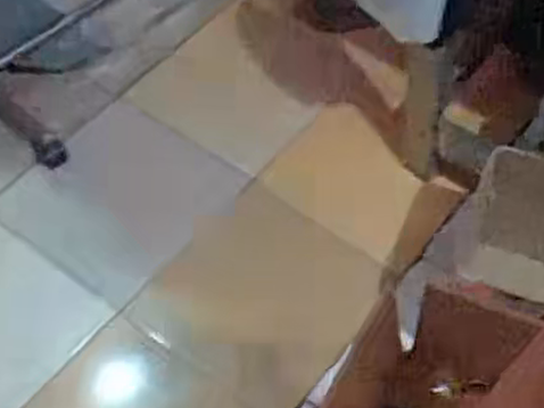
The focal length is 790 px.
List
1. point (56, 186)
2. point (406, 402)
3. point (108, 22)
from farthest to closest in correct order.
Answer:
point (108, 22), point (56, 186), point (406, 402)

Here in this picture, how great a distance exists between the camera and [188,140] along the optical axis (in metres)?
1.805

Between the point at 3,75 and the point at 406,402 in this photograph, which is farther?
the point at 3,75

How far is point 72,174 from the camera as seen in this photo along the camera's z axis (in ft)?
5.715

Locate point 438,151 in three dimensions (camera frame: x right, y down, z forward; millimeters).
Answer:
(364, -115, 1690)

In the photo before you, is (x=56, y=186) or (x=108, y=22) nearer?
(x=56, y=186)

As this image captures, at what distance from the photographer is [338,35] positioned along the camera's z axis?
5.883ft

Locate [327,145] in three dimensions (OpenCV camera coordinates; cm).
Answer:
(13.0, -13.0, 179.5)

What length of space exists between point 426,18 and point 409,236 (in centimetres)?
44.8

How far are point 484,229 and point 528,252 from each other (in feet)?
0.367

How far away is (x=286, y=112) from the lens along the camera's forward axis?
179.0 cm

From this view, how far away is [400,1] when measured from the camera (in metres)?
1.338

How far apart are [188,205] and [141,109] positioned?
24.0 centimetres

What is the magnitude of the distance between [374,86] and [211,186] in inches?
17.09

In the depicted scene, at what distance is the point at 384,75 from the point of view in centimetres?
181.0

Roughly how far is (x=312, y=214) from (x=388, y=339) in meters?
1.032

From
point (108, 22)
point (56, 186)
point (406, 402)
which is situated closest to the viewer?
point (406, 402)

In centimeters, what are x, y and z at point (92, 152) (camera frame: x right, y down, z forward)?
(-37.3, -10.5, 178.6)

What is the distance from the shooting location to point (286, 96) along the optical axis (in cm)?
180.1

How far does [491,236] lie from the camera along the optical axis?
1.567 metres

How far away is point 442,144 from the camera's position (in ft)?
5.531

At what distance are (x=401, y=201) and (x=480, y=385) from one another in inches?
43.03
